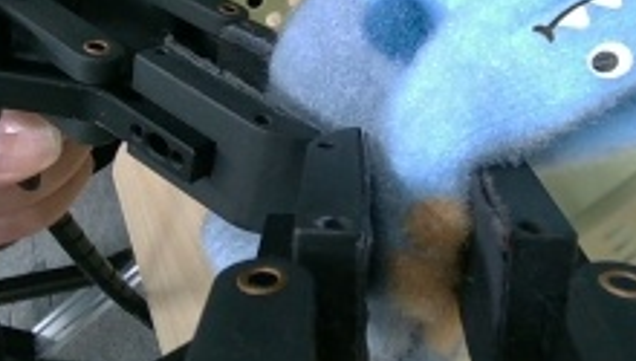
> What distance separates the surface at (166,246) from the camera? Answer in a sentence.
The surface at (166,246) appears at a camera distance of 35.7 centimetres.
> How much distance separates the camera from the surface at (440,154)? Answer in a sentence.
From the lens, the surface at (440,154) is about 8.7 centimetres away.
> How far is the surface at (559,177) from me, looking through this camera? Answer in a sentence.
The surface at (559,177) sits 24.5 centimetres from the camera.
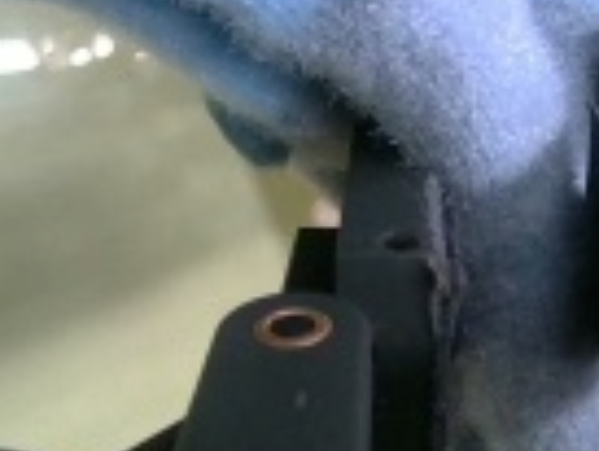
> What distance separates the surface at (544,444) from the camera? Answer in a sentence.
The surface at (544,444) appears at a camera distance of 8.8 centimetres.
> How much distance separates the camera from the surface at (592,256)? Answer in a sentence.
From the lens, the surface at (592,256) is about 9.0 centimetres away.
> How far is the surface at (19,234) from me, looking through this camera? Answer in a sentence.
The surface at (19,234) sits 21.3 centimetres from the camera.
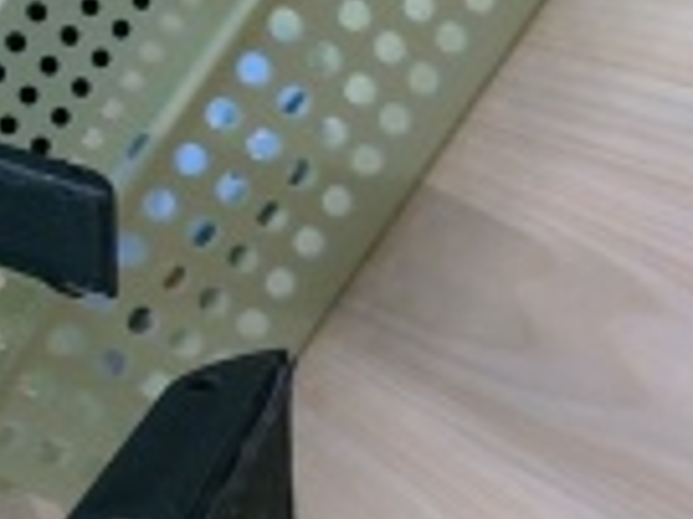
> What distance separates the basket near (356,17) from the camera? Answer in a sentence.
The basket near (356,17) appears at a camera distance of 32.6 centimetres.
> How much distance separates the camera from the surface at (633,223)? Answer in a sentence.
From the lens, the surface at (633,223) is about 28.2 centimetres away.
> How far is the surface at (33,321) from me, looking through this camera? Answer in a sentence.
The surface at (33,321) sits 30.3 centimetres from the camera.
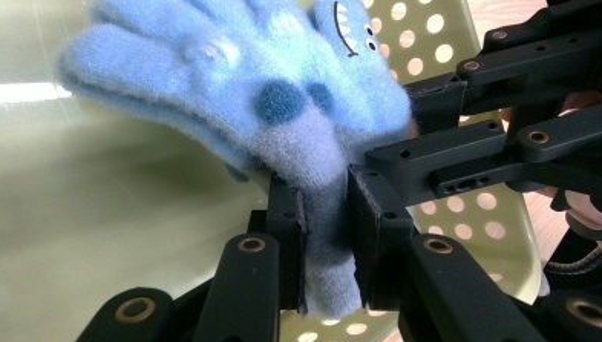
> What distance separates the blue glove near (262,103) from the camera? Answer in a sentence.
The blue glove near (262,103) appears at a camera distance of 8.8 centimetres.
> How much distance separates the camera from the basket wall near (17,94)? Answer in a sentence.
From the lens, the basket wall near (17,94) is about 11.8 centimetres away.
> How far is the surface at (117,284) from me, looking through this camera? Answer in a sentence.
The surface at (117,284) sits 12.8 centimetres from the camera.
